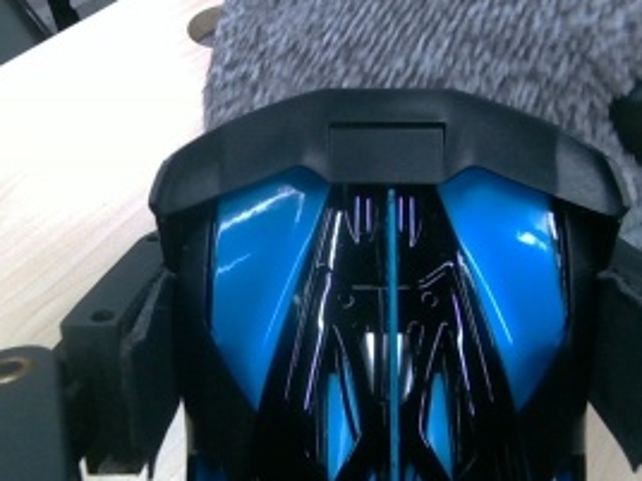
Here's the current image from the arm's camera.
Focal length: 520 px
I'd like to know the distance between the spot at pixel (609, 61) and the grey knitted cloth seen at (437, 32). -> 0.036 m
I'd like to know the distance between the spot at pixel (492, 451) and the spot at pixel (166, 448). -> 0.170 m
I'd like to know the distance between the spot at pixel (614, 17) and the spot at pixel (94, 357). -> 0.116 m
